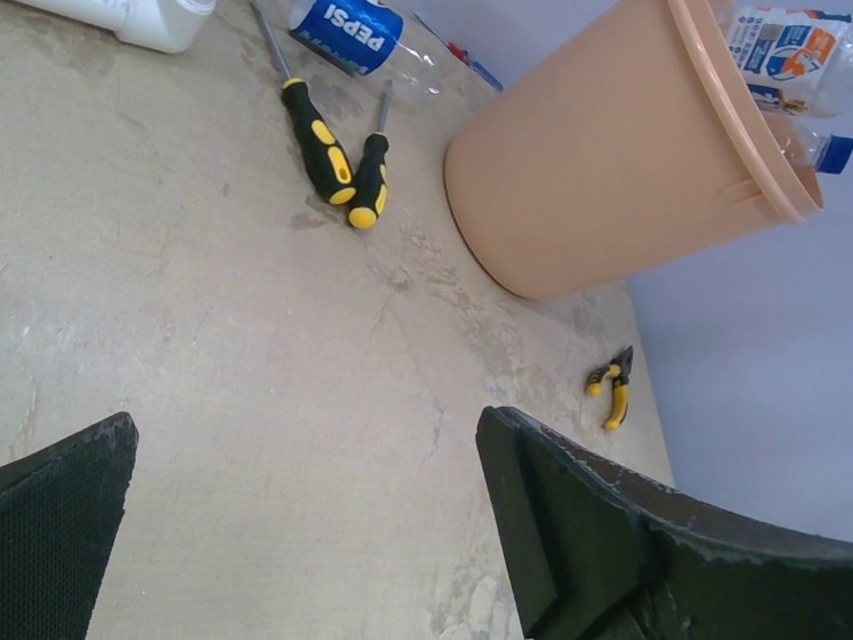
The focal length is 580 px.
With the gripper fixed, is moving the blue Pepsi label at (352, 27) to the right what it would take to align them?
A) Yes
B) No
B) No
For the white pipe at (152, 32) to end up at the blue Pepsi label at (352, 27), does it shift right or left?
A) left
B) right
B) right
